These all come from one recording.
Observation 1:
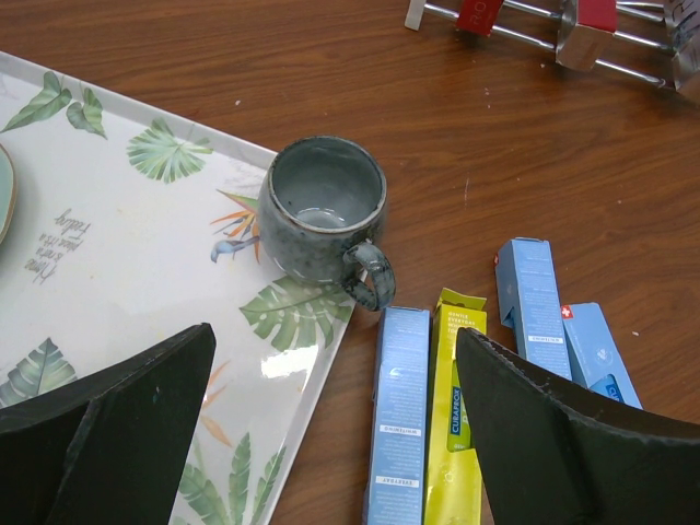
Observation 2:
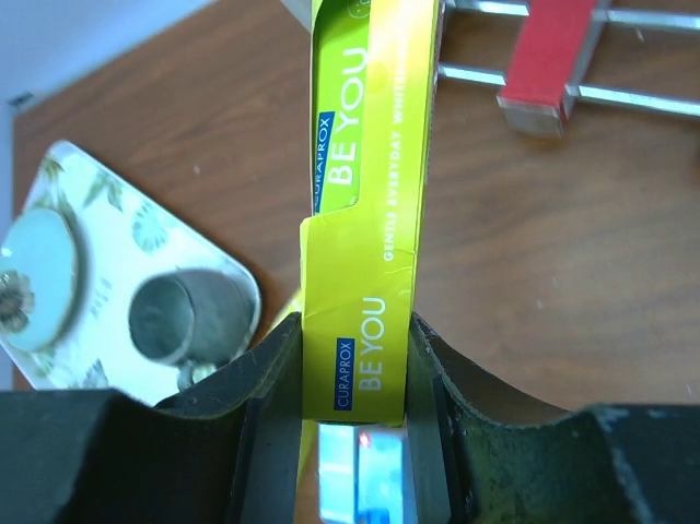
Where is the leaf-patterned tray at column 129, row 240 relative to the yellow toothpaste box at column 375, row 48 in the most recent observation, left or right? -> left
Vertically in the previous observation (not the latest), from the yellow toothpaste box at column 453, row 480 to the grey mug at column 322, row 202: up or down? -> up
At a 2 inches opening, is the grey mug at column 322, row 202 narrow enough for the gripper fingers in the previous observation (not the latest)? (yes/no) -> no
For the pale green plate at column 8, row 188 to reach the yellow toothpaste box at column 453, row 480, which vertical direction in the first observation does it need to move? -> down
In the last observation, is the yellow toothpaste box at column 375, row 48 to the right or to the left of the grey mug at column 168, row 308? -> right
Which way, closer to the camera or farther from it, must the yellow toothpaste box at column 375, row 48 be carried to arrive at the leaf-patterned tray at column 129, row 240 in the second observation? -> farther
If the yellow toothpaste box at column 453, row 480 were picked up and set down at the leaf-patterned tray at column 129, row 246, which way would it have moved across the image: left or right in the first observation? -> left
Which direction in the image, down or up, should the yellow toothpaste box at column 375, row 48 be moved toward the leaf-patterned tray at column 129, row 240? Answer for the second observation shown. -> down
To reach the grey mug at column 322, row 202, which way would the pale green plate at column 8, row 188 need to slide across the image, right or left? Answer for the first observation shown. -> right
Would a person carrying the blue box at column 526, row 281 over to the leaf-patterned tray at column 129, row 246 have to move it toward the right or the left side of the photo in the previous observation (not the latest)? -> left
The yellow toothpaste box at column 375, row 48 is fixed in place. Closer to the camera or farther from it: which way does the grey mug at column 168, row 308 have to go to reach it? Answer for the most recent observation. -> closer
